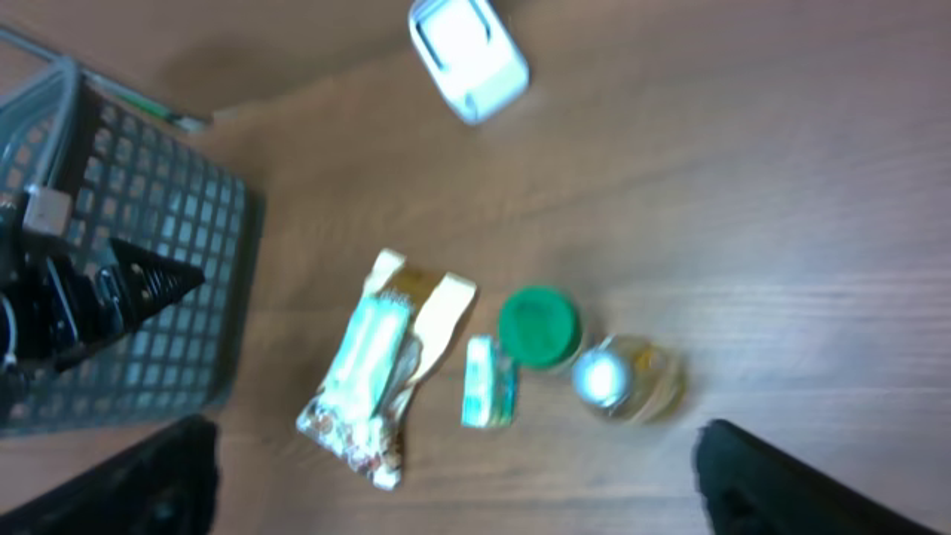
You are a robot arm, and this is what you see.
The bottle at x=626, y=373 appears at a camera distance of 26.6 centimeters.
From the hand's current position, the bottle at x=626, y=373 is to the right.
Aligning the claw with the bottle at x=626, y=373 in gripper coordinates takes 8.5 centimeters to the right and 9.4 centimeters down.
